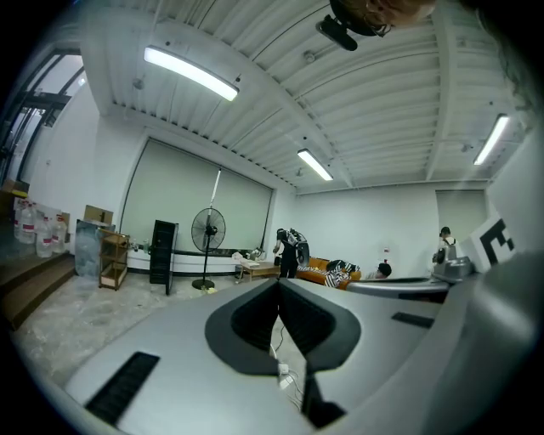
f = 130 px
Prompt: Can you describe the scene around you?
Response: I'm in a bright indoor room with white walls, a ribbed white ceiling and long light fixtures. A fan on a stand, shelves and some large clear bottles are on the left, and a few people are farther back near an orange sofa. My gripper fills the lower part of the view.

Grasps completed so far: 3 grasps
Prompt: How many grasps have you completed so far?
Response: 3 grasps

Prompt: Estimate how far from the lens the orange sofa near (317, 273) is. Round it.
Response: Maybe 2.7 m.

Prompt: depth from camera for the spot at (294, 226)
Round it.
Response: Roughly 4.2 m.

Prompt: How far off is the spot at (325, 147) from whoever took this picture? Round it.
Response: I'd say 1.9 m.

Prompt: Checking: how far is the standing fan near (207, 231) from my camera right now? Round it.
Response: I'd estimate 2.0 m.

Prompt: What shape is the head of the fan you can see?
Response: The fan's head is round.

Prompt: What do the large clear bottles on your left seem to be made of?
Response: Clear plastic

